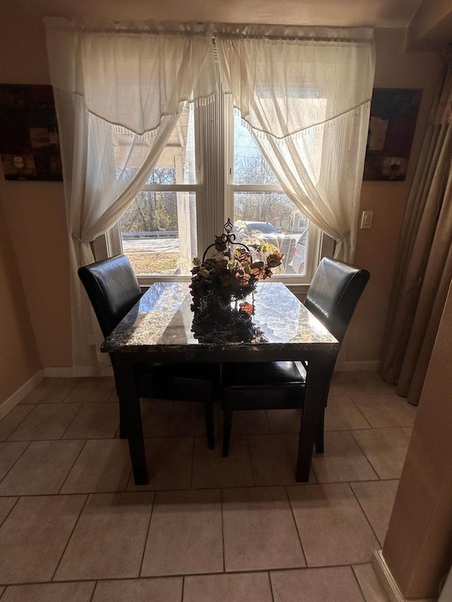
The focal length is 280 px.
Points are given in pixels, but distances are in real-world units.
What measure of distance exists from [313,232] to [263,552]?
1861 millimetres

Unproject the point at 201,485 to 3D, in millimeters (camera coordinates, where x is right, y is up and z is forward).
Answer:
(-118, -886, 1365)

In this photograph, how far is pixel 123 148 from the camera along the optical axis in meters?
1.77

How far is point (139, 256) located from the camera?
212 centimetres

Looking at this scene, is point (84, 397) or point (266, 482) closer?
point (266, 482)

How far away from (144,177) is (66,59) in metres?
0.74

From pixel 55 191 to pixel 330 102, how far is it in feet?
6.02

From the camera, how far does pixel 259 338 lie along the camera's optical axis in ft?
3.73

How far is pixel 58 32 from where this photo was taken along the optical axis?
157cm

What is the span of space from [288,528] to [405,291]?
1597 millimetres

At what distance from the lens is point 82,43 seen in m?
1.58

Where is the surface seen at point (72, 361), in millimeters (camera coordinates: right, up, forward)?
(-1215, -478, 2216)

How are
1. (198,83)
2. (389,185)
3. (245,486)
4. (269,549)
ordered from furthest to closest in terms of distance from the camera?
(389,185)
(198,83)
(245,486)
(269,549)

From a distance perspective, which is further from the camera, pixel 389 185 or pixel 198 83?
pixel 389 185

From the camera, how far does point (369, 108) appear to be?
174 cm

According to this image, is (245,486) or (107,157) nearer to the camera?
(245,486)

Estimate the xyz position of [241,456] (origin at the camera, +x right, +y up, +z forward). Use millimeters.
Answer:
(84, -837, 1525)

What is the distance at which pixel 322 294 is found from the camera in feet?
5.07

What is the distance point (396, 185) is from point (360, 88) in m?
0.67

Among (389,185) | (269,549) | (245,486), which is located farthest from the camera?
(389,185)

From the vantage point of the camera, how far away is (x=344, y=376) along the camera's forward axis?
7.47ft

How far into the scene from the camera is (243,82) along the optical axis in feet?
5.42

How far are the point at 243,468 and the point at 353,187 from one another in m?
1.82
